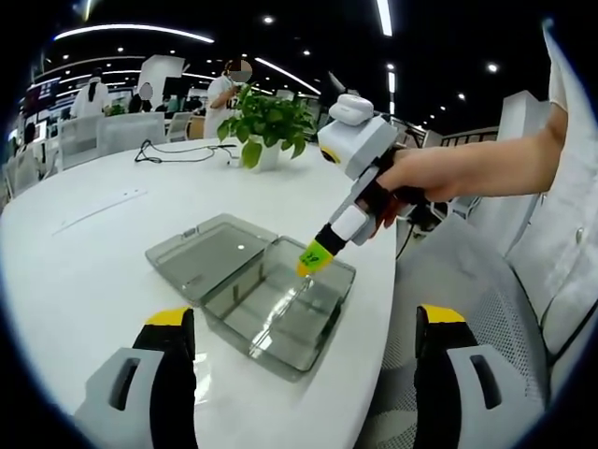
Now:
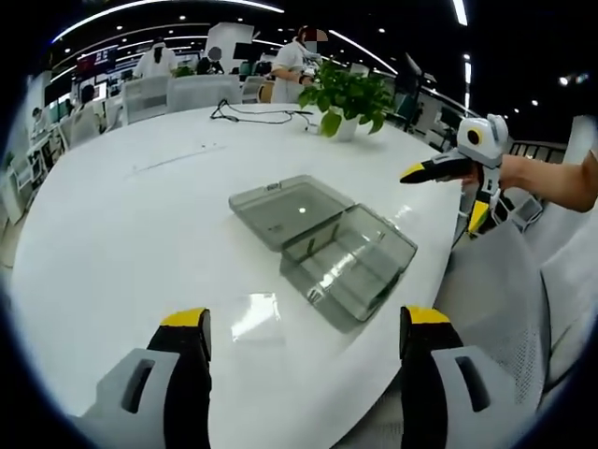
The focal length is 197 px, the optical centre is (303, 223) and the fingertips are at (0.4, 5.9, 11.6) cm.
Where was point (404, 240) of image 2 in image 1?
[339, 266]
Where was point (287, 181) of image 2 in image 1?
[205, 224]
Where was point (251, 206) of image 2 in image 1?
[170, 257]
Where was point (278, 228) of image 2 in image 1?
[198, 280]
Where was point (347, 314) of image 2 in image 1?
[288, 366]
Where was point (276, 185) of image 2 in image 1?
[193, 230]
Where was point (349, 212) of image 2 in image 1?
[275, 247]
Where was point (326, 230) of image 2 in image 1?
[250, 272]
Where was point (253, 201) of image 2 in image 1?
[171, 252]
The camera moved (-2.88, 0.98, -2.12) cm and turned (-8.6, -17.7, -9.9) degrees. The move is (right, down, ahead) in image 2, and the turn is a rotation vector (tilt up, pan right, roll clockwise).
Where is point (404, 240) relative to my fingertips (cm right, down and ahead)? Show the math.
In image 1: (339, 266)
Lens distortion: small
With the camera's turn undone = (339, 266) rotated by (8.6, 17.7, 9.9) degrees = (399, 250)
Parallax in y = 250 - 240 = 10 px
Pixels from centre = 250 - 223 = 27 px
Depth = (focal length × move down - pixels from centre × move ahead) / parallax = (197 × 0.98 - 27 × (-2.12)) / 10 = (193.06 - (-57.24)) / 10 = 250.3 / 10 = 25.0 cm
Right of the camera ≈ 14.1 cm
Down from the camera ≈ 2.5 cm
From the fingertips = (right, down, depth) - fingertips = (14.1, 2.5, 25.0) - (0.4, 5.9, 11.6) = (13.7, -3.4, 13.4) cm
Between the fingers? no
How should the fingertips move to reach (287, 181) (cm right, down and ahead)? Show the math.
In image 1: (205, 224)
Lens distortion: too large to triangulate
Depth by eye ≈ 33.0 cm
Right of the camera = (x - centre x) × depth / focal length = (287 - 303) × 33.0 / 197 = -2.7 cm
Down from the camera = (y - centre y) × depth / focal length = (181 - 223) × 33.0 / 197 = -7.0 cm
From the fingertips = (right, down, depth) - fingertips = (-2.7, -7.0, 33.0) - (0.4, 5.9, 11.6) = (-3.1, -12.9, 21.4) cm
Between the fingers? no
